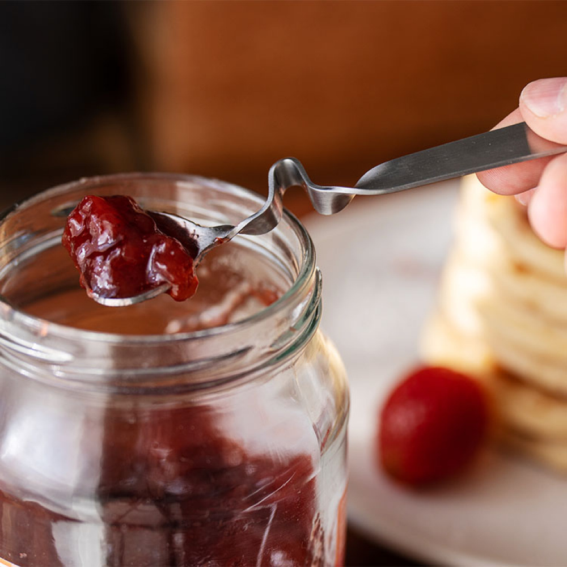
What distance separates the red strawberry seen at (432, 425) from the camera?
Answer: 14.2 inches
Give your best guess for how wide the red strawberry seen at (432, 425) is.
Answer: 1.1 inches
